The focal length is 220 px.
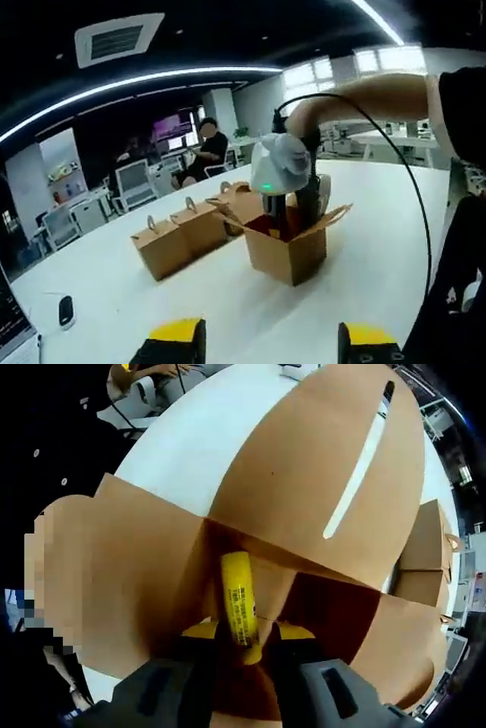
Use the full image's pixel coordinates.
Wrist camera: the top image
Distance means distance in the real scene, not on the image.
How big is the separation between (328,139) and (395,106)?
4.907 metres

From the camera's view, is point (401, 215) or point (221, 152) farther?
point (221, 152)

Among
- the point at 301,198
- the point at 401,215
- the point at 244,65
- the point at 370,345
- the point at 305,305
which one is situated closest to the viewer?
the point at 370,345

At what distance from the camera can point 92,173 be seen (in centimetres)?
420.7

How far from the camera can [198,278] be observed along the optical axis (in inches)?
14.83

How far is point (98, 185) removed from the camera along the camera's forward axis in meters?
4.295

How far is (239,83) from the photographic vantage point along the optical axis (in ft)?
20.800

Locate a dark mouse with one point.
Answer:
(66, 312)

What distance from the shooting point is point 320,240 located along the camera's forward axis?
334mm

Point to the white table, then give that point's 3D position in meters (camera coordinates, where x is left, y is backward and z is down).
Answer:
(229, 320), at (0.023, -0.261, 0.187)

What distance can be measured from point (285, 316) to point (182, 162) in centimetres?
446.6

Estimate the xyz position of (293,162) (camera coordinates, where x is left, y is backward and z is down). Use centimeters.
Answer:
(-5.5, -24.3, -2.2)

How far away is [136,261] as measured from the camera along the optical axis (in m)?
0.498

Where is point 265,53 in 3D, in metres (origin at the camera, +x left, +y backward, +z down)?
(-0.414, -4.270, -2.870)

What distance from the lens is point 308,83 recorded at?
4.984 m

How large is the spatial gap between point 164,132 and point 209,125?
889 millimetres

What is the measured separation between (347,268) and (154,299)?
0.341 meters

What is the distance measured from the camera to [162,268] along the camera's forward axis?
1.322 ft

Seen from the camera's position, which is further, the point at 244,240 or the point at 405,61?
the point at 405,61

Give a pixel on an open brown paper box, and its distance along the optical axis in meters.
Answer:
(290,252), 0.292 meters
